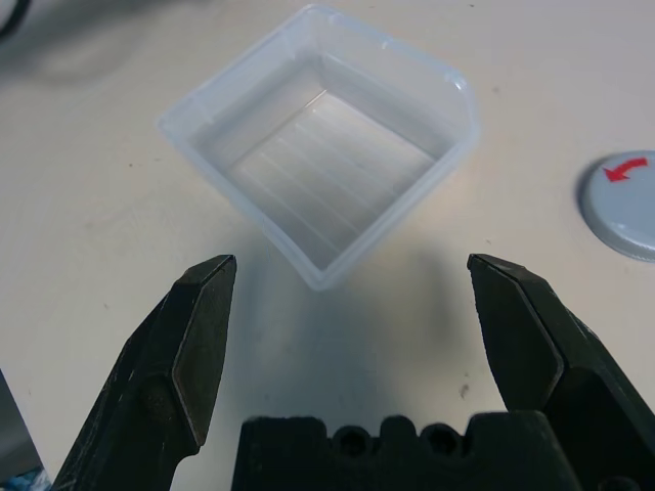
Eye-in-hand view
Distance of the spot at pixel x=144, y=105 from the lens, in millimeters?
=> Looks like 252 millimeters.
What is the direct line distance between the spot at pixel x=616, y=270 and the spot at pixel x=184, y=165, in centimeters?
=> approx 20.7 centimeters
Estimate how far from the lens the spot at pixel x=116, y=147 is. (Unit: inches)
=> 9.4 inches or so.
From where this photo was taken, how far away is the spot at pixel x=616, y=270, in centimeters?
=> 15.3 centimeters.
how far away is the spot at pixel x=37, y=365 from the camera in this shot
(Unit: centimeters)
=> 17.8 centimeters, roughly.
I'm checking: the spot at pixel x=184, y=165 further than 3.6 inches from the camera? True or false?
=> True.
